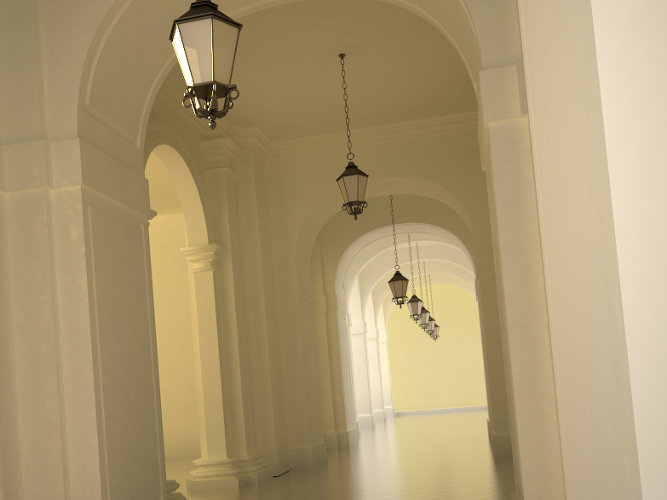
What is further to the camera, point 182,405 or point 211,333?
point 182,405

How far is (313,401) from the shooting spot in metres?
15.4

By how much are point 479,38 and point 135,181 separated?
3.75 m

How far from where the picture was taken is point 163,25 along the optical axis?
7783 millimetres

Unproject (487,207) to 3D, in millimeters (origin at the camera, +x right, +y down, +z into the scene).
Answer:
(2946, -789, 14639)

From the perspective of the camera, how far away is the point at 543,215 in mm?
2860

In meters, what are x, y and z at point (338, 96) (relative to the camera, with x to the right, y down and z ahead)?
(0.08, -2.63, 13.45)

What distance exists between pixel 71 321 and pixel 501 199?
387cm

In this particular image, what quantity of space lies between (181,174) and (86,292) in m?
6.42

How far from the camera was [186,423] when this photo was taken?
19.6 m

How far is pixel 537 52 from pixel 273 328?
12.3m

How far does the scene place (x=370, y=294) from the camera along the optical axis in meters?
31.9

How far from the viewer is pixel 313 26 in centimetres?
1091

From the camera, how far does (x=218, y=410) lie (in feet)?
41.9

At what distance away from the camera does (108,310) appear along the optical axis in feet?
22.9

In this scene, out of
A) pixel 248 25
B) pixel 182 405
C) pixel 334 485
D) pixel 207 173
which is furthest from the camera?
pixel 182 405

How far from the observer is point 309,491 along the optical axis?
36.7ft

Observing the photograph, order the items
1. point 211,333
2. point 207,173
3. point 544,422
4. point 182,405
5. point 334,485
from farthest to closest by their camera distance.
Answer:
point 182,405
point 207,173
point 211,333
point 334,485
point 544,422

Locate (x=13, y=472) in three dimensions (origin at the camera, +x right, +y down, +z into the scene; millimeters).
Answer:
(-2804, 1931, 6245)

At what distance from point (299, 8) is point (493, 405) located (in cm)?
790

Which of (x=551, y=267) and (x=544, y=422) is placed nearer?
(x=551, y=267)

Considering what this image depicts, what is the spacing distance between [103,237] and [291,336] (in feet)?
26.7

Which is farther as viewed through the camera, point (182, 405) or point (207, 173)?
point (182, 405)
